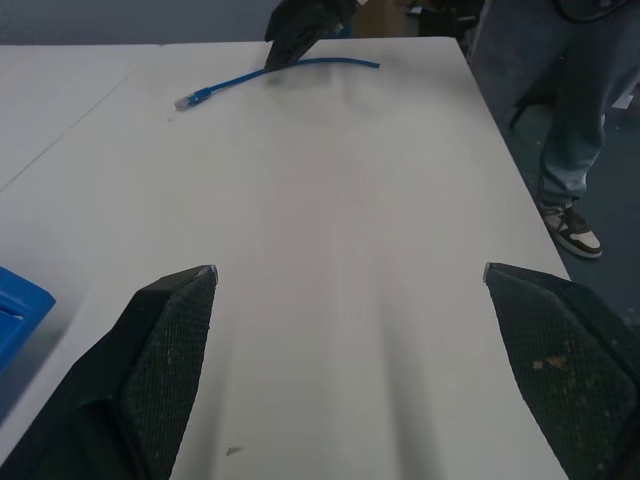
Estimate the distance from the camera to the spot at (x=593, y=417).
6.4 centimeters
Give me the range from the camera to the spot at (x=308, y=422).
16.4 centimeters
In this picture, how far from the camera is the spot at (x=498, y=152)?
31.1 centimeters
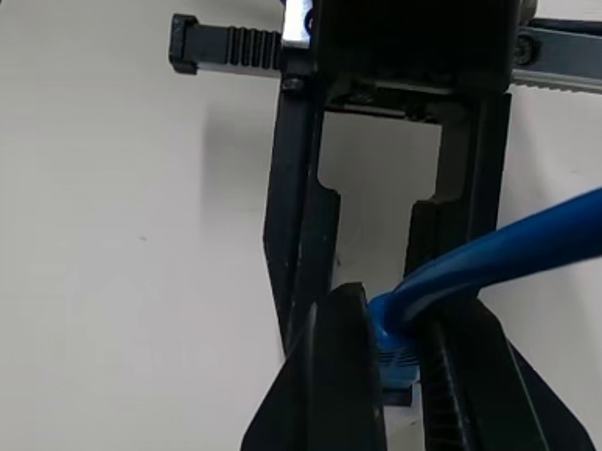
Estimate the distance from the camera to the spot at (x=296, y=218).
12.4 centimeters
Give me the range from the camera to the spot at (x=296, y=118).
12.3 centimeters
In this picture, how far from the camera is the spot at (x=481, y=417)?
6.3 centimeters
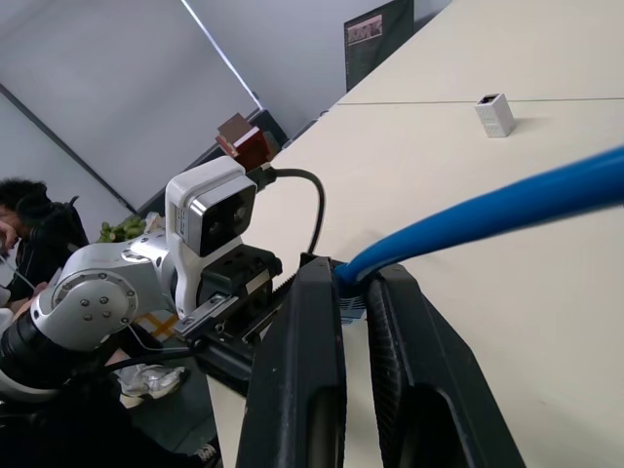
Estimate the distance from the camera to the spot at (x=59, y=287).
24.9 centimeters
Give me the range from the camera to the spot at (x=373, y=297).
7.9 centimeters
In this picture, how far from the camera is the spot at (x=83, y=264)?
25.5 centimeters
